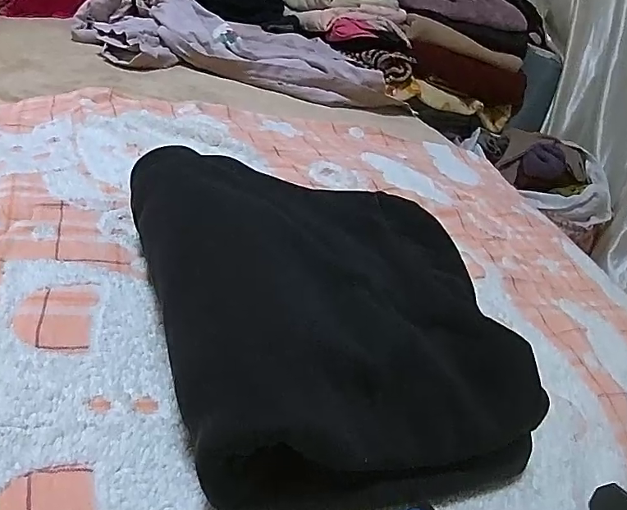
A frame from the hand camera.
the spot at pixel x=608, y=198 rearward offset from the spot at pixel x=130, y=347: 1265 millimeters
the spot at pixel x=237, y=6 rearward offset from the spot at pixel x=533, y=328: 1324 millimeters
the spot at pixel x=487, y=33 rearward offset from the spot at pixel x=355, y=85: 877 millimeters
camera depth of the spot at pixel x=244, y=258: 245 millimeters
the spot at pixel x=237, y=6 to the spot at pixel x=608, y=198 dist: 1445 millimeters
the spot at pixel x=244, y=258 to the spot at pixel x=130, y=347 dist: 77 millimeters
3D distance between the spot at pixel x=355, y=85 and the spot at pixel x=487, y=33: 1225 millimeters
